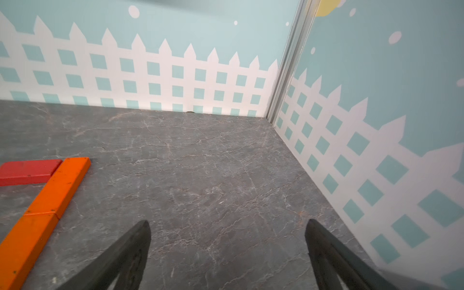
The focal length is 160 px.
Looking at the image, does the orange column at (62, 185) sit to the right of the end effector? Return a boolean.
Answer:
False
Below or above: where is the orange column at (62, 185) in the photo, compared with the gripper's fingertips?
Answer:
Above
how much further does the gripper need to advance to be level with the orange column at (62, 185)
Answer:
9.7 centimeters
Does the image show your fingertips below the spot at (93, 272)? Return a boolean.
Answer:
False
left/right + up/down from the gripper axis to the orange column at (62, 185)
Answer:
Left: 21.3 centimeters / down: 5.3 centimeters
